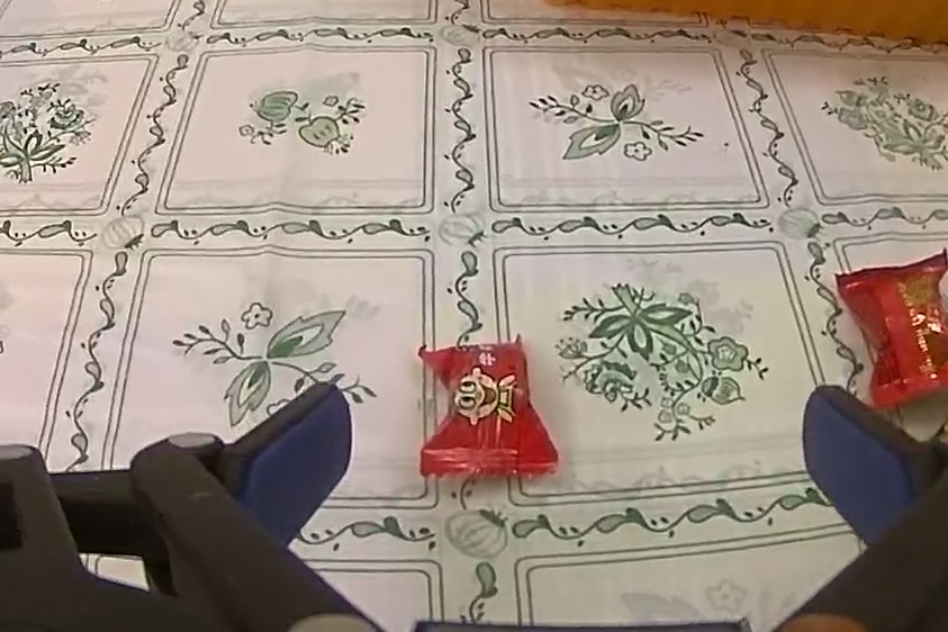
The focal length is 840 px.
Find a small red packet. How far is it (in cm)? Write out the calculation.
Pixel: (491, 434)
Opposite edges: (485, 345), (489, 476)
Apparent size = √((489 - 485)² + (476 - 345)²) = 131 px
True size ≈ 2.9 cm
Distance from the camera = focal length · true size / apparent size = 840 · 2.9 / 131 = 18.6 cm
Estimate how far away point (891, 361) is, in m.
0.20
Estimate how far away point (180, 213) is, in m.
0.22
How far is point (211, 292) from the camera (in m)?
0.21
